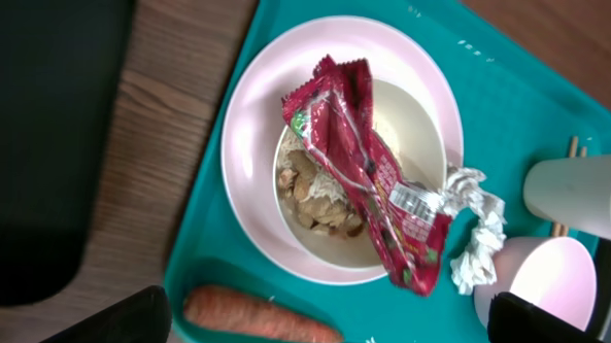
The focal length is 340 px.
Question: How should the gripper move sideways to line up with the carrot: to the left or to the right?
Answer: left

Question: Is the gripper located left or right of the teal tray near (525, 109) in the camera view?
Answer: left

Question: If we moved the bowl near (543, 266) instead of the camera, which way sideways would it need to go to be horizontally centred in the photo?
Answer: left

Question: When the carrot is moved over to the bowl near (543, 266), does it end up farther from the camera or closer to it?
Answer: farther

